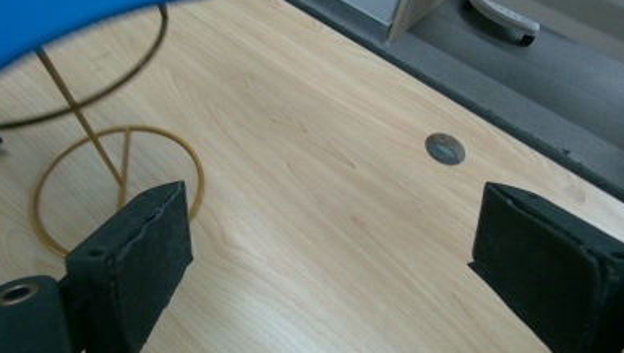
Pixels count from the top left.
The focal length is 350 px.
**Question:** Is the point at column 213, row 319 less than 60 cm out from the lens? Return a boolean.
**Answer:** true

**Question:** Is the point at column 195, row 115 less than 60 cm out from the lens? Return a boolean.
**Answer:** true

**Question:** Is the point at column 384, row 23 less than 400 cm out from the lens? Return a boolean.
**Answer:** true

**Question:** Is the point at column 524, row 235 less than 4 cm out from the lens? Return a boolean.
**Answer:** false

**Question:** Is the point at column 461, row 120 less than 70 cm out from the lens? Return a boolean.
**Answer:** true

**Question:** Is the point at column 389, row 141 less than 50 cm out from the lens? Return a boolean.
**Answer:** true

